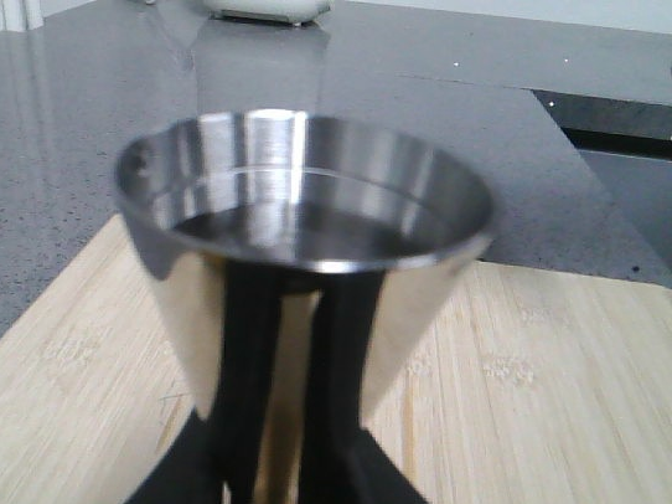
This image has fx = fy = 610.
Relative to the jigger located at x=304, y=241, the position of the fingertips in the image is lower.
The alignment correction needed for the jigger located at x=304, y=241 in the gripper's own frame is 0 cm right and 4 cm up.
